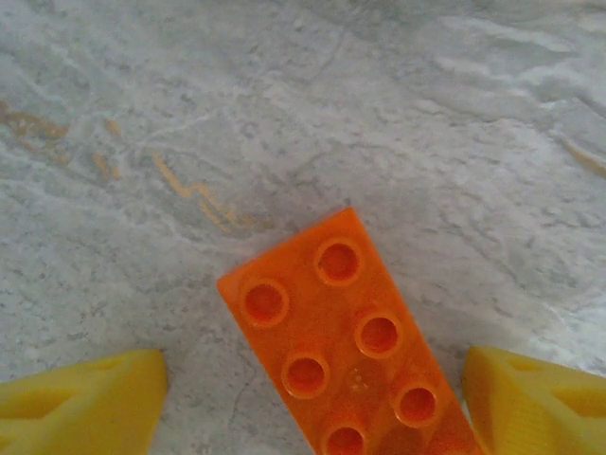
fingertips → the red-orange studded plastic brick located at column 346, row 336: 2 cm
